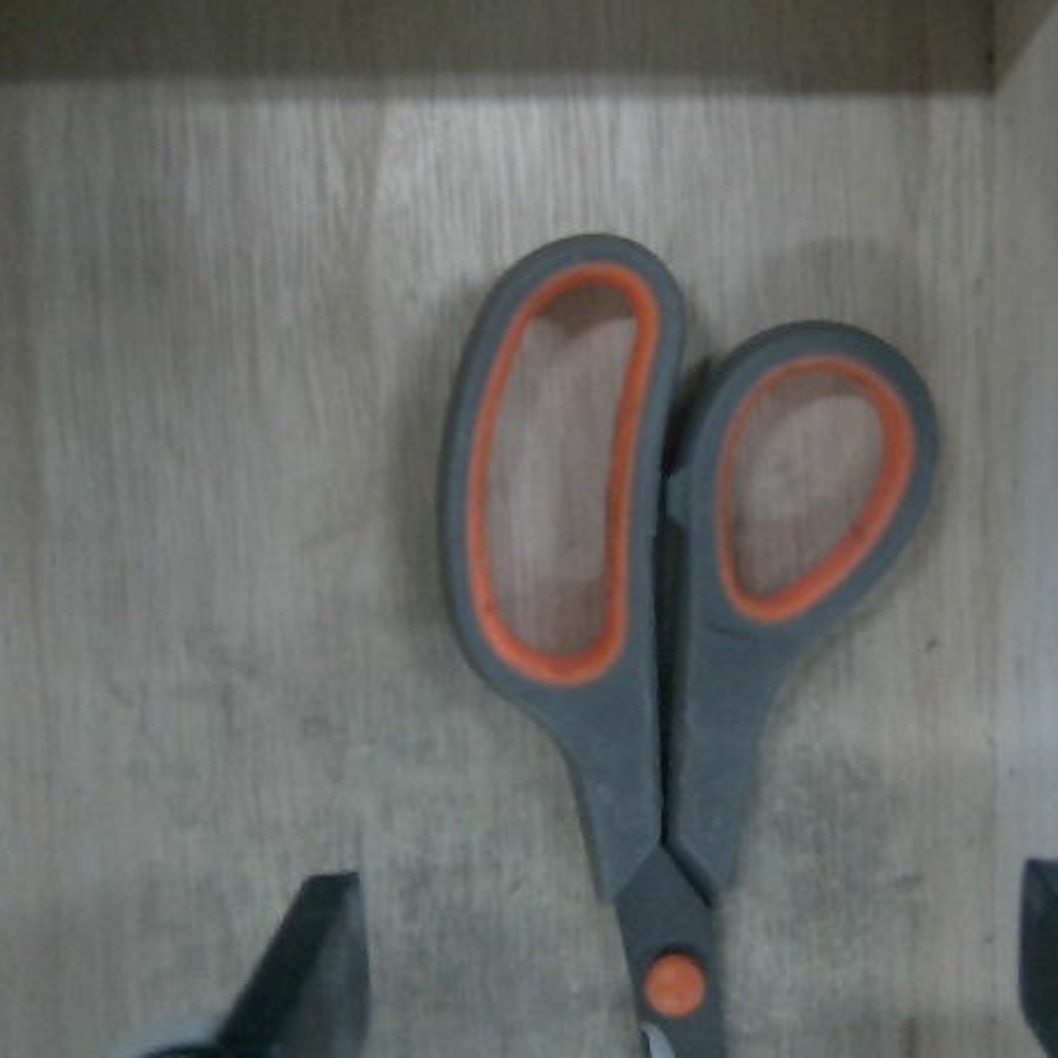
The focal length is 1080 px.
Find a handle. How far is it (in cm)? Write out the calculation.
Pixel: (592, 697)
Endpoints: (441, 559), (651, 568)
Size in the image = sqrt((651 - 441)^2 + (568 - 559)^2) = 210 px
Physical size: about 3.3 cm
Distance = focal length * physical size / size in the image = 1080 * 3.3 / 210 = 17.0 cm
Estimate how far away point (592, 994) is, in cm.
18.1
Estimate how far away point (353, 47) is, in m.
0.161
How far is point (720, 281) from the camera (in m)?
0.171
